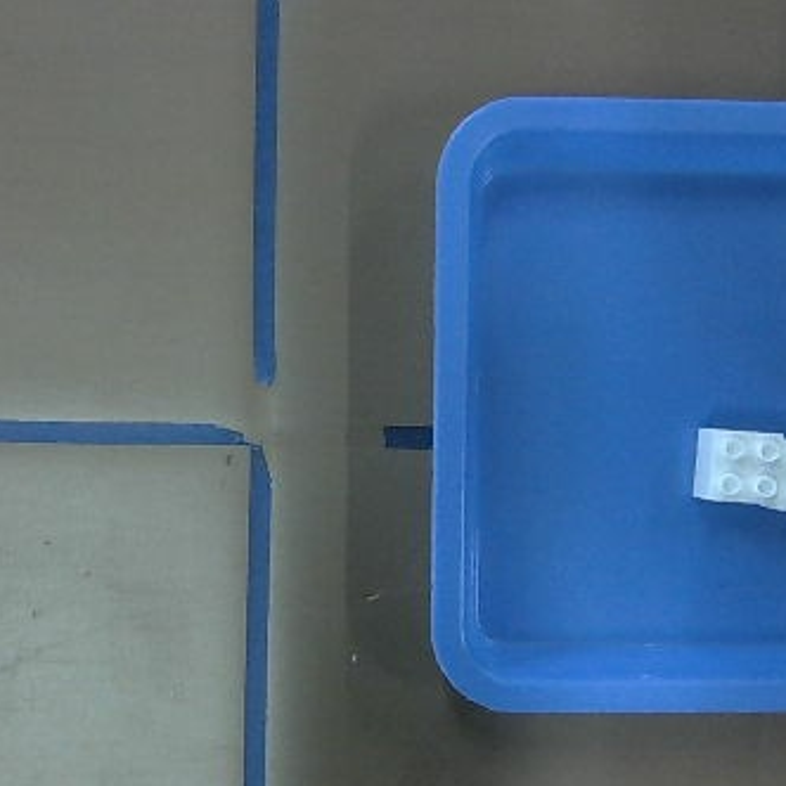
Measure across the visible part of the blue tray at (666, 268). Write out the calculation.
True span ≈ 25.6 cm
Edge pixels: (756, 105), (756, 709)
Apparent span = 709 - 105 = 604 px
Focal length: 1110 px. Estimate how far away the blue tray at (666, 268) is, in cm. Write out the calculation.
Depth = focal length · true span / apparent span = 1110 · 25.6 / 604 = 47.0 cm
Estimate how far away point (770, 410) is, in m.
0.50
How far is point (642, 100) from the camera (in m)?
0.47
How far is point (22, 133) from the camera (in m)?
0.48
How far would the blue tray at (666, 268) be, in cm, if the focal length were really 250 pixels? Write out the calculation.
Depth = focal length · true span / apparent span = 250 · 25.6 / 604 = 10.6 cm
